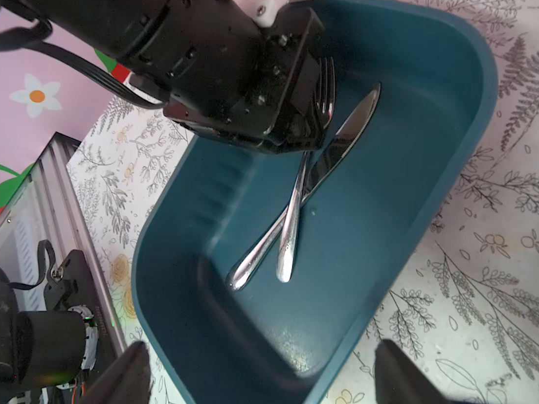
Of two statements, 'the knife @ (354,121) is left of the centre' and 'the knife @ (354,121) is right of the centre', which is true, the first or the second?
the second
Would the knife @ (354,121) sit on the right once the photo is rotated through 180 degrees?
no
